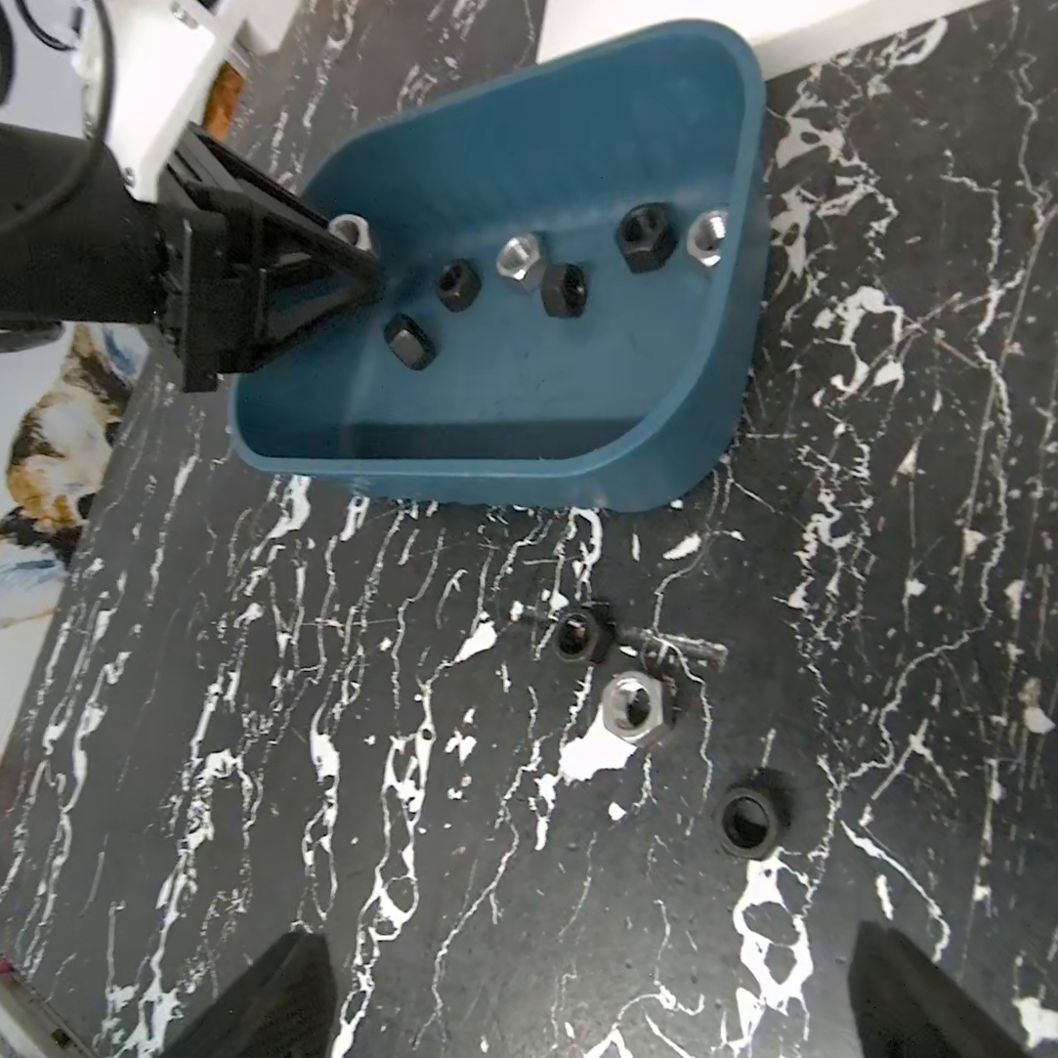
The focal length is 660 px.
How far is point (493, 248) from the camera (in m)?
0.35
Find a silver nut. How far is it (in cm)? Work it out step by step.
Position in the image: (636, 700)
Endpoints: (603, 691), (671, 725)
Span in pixels = sqrt((671 - 603)**2 + (725 - 691)**2) = 76 px
True span ~ 2.8 cm
Depth = focal length * true span / span in pixels = 660 * 2.8 / 76 = 24.3 cm
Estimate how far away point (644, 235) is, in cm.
28.8
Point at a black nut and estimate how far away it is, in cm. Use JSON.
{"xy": [643, 232], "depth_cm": 29.0}
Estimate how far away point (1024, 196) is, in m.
0.23
